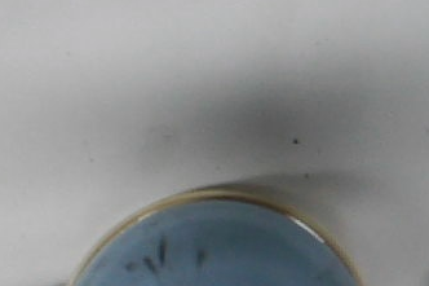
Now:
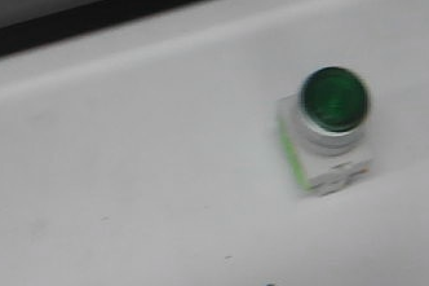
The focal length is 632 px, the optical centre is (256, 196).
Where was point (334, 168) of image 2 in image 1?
out of view
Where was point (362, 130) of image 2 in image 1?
out of view
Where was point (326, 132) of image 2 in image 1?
out of view
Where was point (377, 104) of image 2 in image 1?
out of view
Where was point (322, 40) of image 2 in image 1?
out of view
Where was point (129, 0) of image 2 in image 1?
out of view
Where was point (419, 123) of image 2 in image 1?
out of view
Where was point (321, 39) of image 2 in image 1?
out of view
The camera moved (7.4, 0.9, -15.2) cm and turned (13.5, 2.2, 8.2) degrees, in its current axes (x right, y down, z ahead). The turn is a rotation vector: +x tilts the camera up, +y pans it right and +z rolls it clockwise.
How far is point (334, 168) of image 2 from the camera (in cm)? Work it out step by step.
Match in image 1: out of view, so can't triangulate
Depth ~ 25.5 cm
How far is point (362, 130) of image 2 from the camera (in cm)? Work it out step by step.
Match in image 1: out of view, so can't triangulate
Depth ~ 23.5 cm
